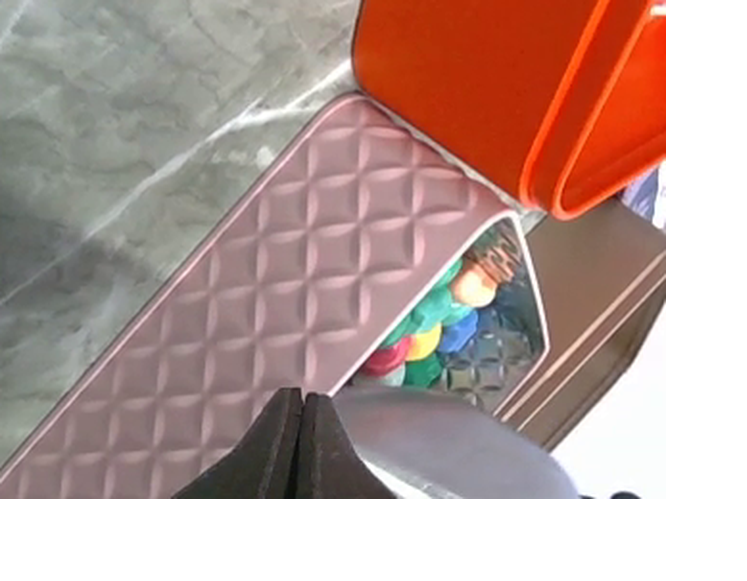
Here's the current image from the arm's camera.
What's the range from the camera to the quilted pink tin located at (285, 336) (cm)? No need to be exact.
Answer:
17 cm
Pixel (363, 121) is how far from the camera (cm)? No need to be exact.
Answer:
18 cm
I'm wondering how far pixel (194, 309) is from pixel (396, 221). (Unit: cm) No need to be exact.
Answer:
5 cm
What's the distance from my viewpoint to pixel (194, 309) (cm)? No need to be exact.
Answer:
18 cm
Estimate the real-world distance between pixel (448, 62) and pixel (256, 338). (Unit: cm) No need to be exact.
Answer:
7 cm
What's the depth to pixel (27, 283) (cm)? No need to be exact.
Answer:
15 cm
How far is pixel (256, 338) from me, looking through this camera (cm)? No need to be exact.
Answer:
17 cm
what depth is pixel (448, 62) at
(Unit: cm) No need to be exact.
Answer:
16 cm
